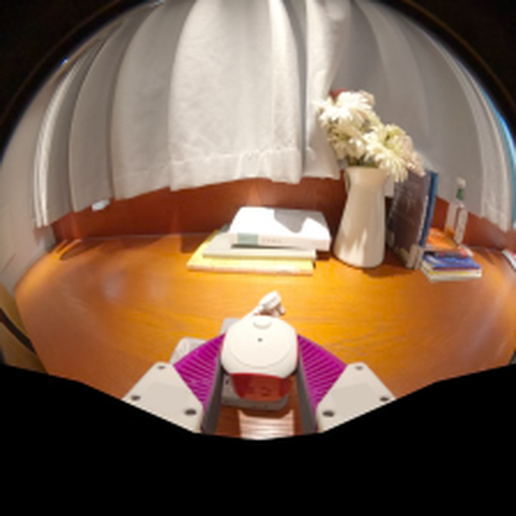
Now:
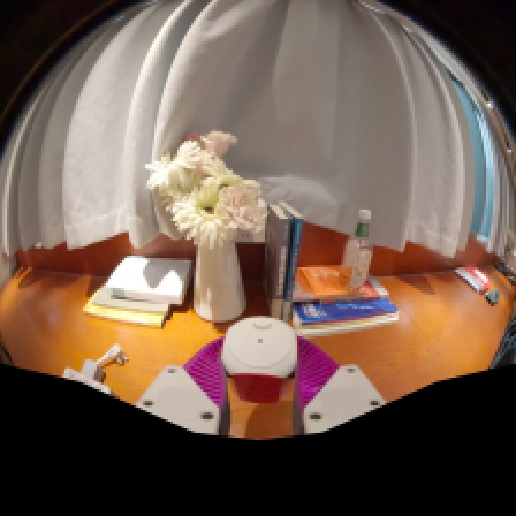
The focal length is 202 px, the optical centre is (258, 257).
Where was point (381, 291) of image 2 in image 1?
[468, 252]
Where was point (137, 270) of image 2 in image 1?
[266, 216]
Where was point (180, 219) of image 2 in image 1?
[375, 150]
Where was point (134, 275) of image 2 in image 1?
[265, 221]
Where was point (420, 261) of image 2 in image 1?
[483, 236]
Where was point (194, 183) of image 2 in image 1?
[367, 126]
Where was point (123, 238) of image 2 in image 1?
[237, 187]
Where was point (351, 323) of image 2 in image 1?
[458, 273]
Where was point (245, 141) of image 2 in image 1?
hidden
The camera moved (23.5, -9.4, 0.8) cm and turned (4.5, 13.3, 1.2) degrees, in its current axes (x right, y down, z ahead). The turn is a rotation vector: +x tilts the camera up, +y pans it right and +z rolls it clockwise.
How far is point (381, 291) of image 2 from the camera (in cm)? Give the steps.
Match in image 1: (468, 252)
Lens distortion: too large to triangulate
Estimated depth ≈ 49.4 cm
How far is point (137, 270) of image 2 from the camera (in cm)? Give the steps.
Match in image 1: (266, 216)
Lens distortion: too large to triangulate
Estimated depth ≈ 48.2 cm
